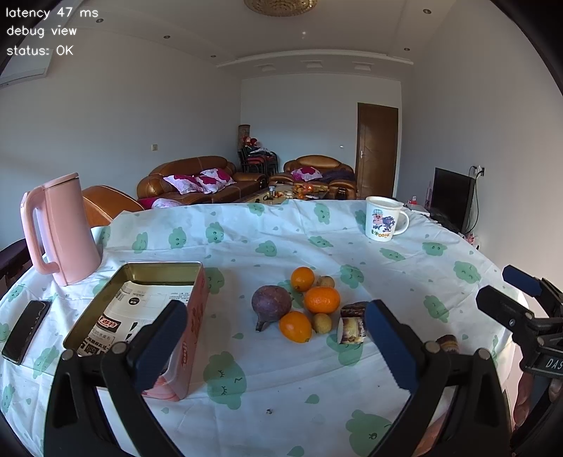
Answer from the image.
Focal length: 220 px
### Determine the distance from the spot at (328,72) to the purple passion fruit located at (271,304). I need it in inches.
They're about 196.7 inches apart.

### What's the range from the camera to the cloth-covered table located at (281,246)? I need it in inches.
Maybe 18.3 inches.

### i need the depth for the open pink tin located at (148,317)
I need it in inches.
The camera is 10.0 inches from the open pink tin located at (148,317).

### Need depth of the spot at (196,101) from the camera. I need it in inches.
Somewhere near 117.3 inches.

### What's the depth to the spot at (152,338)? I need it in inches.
2.8 inches, roughly.

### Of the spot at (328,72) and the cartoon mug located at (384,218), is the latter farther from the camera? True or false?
False

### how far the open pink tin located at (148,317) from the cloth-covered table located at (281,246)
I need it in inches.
They're about 11.9 inches apart.

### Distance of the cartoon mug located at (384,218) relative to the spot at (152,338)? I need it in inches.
Straight line: 20.3 inches.

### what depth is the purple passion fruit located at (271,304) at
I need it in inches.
I'd estimate 9.6 inches.

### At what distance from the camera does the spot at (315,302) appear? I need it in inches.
I'd say 10.2 inches.

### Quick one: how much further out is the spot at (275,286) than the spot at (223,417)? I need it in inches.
Roughly 4.7 inches.

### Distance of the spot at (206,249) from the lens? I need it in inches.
Roughly 17.8 inches from the viewpoint.

